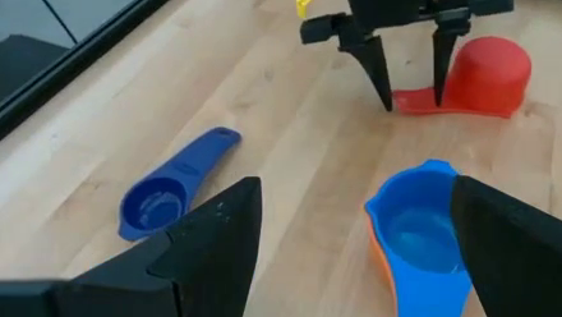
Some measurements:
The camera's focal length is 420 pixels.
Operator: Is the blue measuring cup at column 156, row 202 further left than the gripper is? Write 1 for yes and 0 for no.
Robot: 1
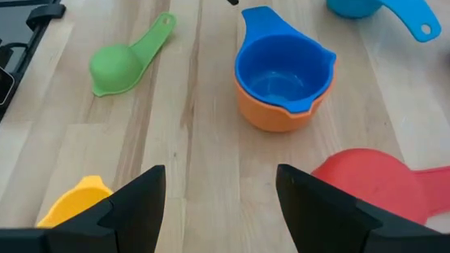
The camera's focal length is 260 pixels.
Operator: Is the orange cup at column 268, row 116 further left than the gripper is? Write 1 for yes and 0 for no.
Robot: 0
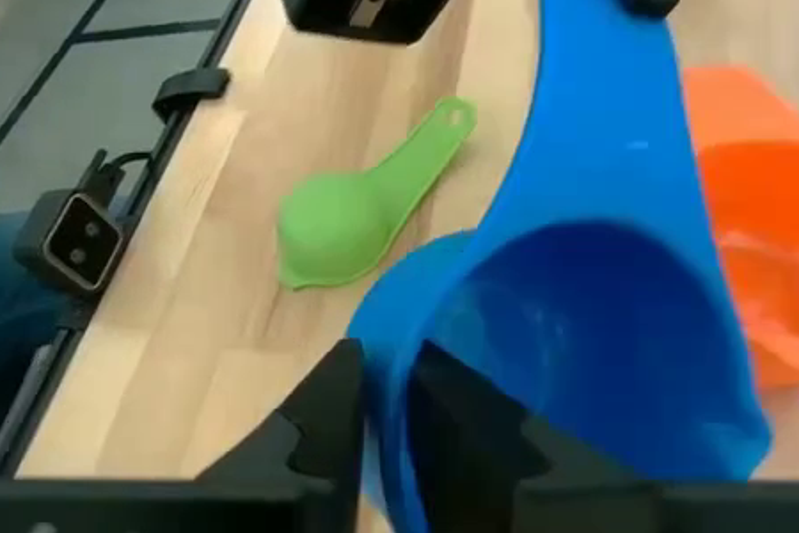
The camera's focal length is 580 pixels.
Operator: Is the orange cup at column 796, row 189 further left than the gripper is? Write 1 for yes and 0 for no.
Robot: 0
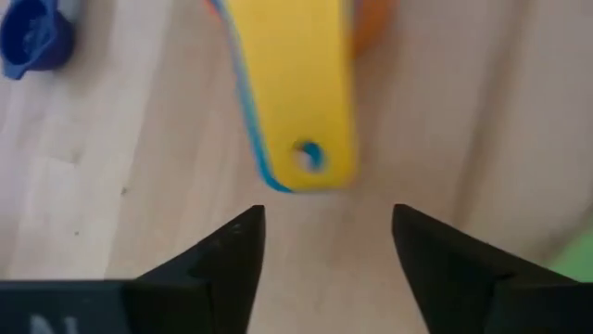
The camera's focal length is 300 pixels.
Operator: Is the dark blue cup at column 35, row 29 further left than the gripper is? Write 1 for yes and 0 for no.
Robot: 1
